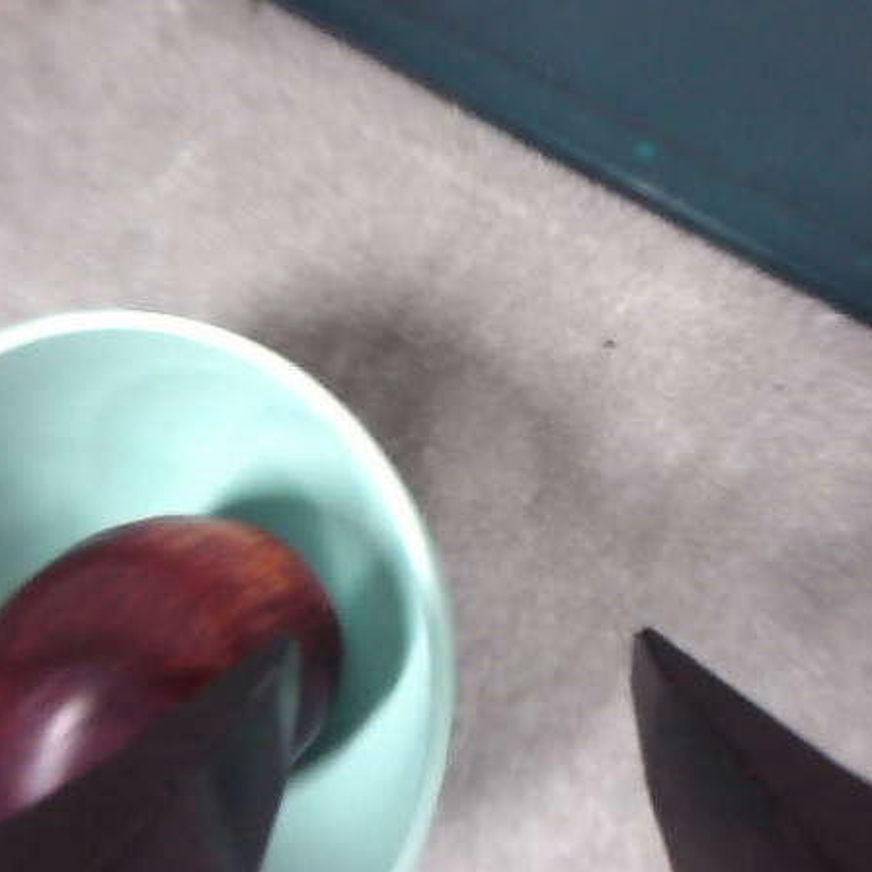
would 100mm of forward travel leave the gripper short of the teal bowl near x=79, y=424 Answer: No
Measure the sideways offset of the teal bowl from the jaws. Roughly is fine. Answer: 78mm left
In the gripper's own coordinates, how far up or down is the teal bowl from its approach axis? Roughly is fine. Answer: 13mm up
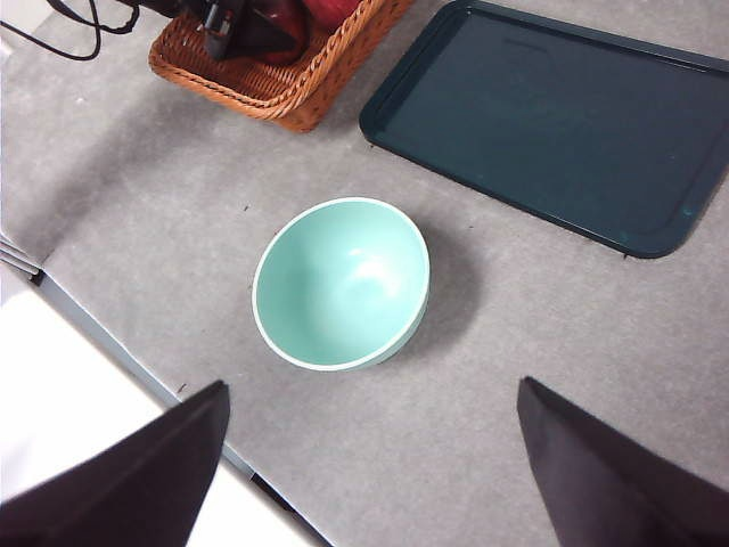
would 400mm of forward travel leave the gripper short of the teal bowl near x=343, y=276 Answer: No
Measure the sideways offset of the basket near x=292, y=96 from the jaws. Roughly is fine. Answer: 64mm left
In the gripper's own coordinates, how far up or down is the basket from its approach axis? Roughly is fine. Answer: 55mm up
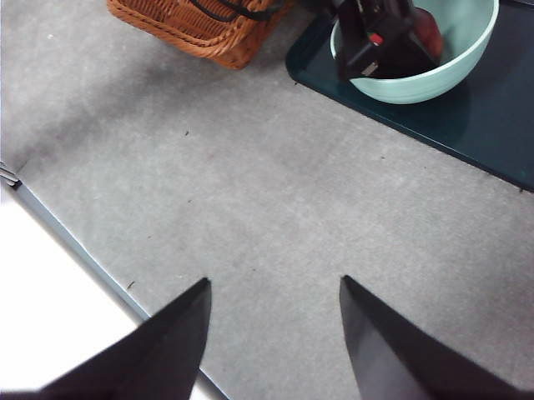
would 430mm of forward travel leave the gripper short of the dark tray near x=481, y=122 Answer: No
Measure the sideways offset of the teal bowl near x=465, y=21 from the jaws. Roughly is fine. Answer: 152mm right
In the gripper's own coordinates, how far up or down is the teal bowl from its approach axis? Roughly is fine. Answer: 95mm up
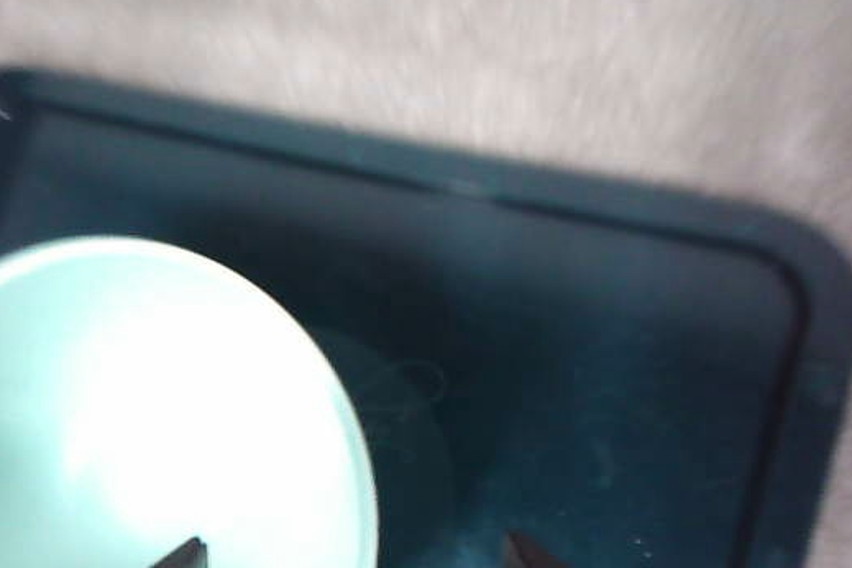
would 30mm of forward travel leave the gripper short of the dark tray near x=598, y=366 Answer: Yes
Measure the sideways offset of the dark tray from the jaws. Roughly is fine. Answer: 61mm right
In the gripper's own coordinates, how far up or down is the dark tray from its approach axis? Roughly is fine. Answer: 9mm up
